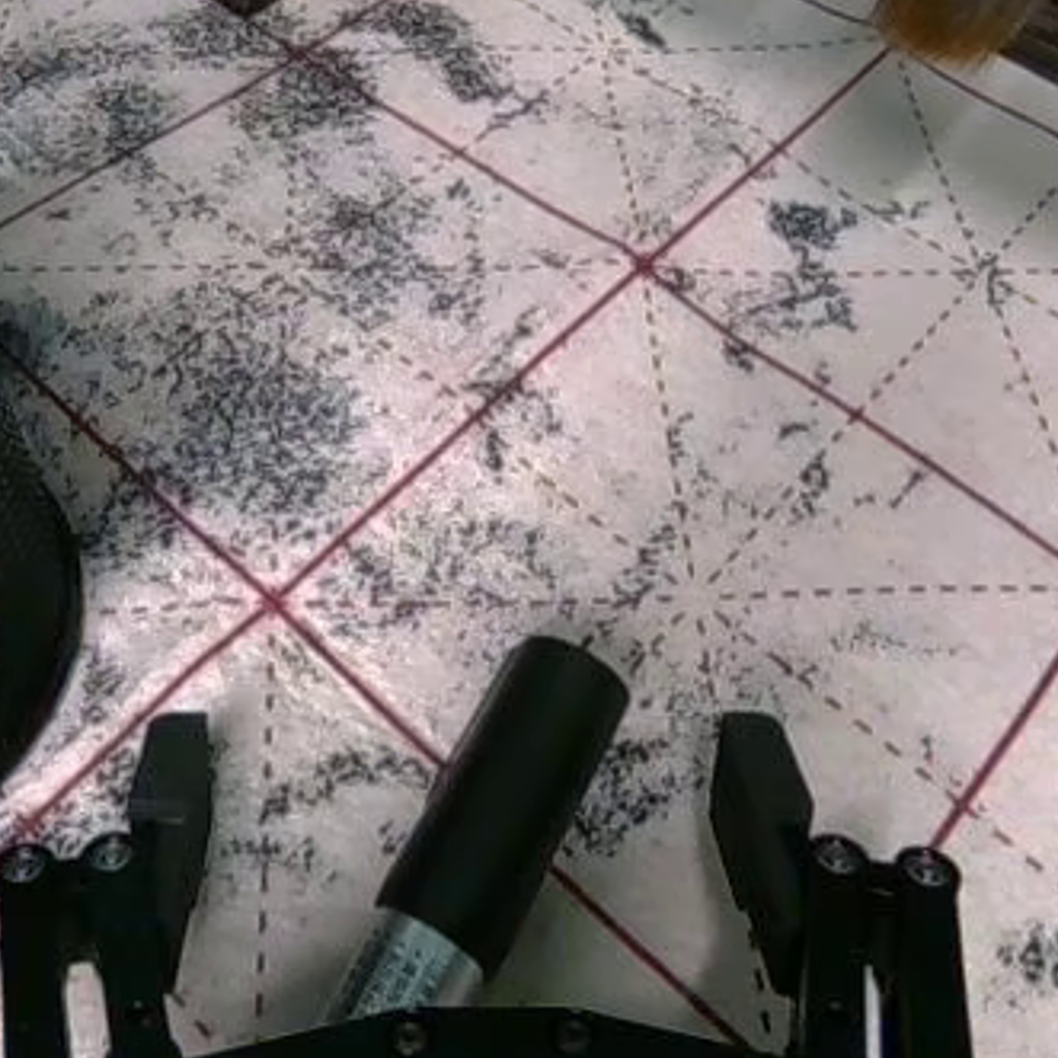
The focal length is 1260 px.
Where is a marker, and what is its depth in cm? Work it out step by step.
Position in the image: (474, 845)
Opposite edges: (421, 818), (541, 878)
Size in pixels = √((541 − 421)² + (878 − 818)²) = 134 px
Actual size ≈ 1.8 cm
Distance = focal length × actual size / size in pixels = 1260 × 1.8 / 134 = 16.9 cm
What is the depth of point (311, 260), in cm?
25.1
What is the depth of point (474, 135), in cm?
27.4
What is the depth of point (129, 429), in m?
0.226
